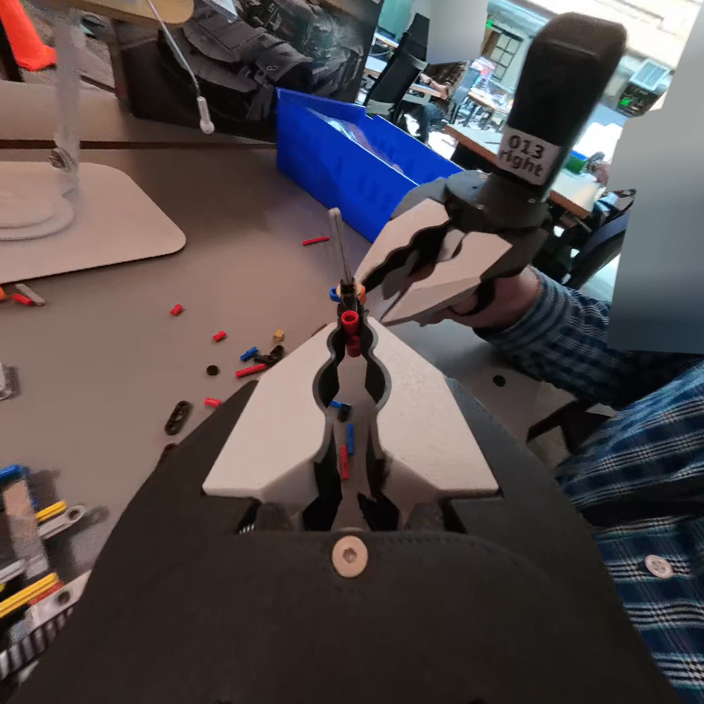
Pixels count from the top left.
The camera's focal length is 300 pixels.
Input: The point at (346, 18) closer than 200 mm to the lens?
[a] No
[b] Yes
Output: a
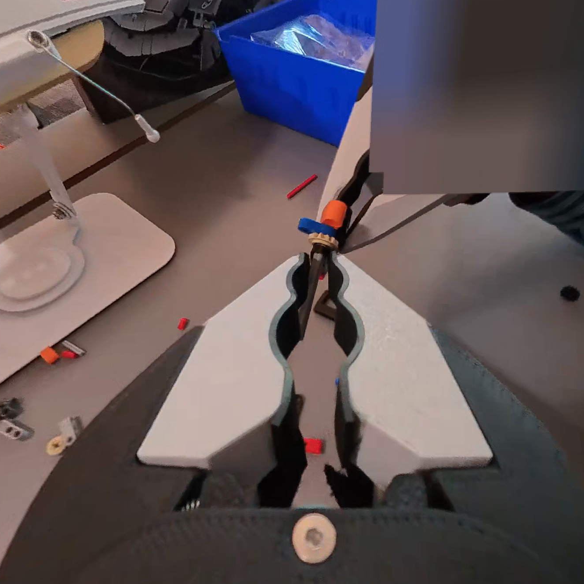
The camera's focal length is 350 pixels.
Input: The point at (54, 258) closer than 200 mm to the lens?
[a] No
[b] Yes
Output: a
